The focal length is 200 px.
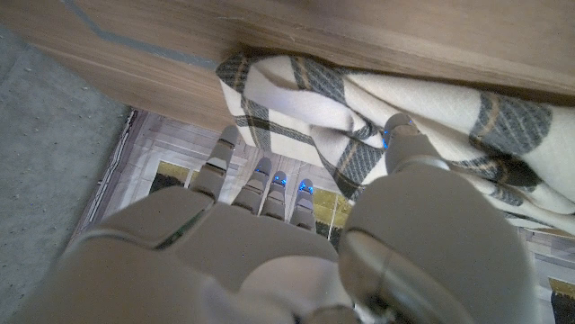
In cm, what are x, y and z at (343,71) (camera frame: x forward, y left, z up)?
(17.4, -4.5, 7.8)

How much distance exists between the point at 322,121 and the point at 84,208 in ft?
2.051

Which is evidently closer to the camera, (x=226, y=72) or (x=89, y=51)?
(x=226, y=72)

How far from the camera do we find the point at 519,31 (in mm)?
111

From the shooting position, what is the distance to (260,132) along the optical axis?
37.9 centimetres

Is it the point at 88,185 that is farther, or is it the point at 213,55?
the point at 88,185

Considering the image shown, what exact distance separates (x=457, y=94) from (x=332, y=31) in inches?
4.17

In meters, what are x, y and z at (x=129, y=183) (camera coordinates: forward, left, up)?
(0.480, 0.388, -0.032)

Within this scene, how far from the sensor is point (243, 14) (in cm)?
15.9

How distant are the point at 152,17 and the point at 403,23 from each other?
0.223m

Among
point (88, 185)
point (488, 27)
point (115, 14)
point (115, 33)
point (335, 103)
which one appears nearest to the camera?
point (488, 27)

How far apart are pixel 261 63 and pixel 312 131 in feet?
0.424

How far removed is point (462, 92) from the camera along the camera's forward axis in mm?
154

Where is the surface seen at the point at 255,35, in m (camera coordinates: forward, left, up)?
(0.175, 0.031, 0.107)

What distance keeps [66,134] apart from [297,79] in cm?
56.1

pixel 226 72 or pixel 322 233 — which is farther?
pixel 322 233

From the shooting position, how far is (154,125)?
1.654 ft

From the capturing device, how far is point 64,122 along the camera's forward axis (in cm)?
42.8

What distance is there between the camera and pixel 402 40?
138 millimetres

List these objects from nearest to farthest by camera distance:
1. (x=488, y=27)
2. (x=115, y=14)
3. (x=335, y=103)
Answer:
(x=488, y=27) → (x=335, y=103) → (x=115, y=14)

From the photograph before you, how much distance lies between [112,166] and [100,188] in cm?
5.5

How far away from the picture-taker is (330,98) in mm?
180

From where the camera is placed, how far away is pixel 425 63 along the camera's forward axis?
0.485ft
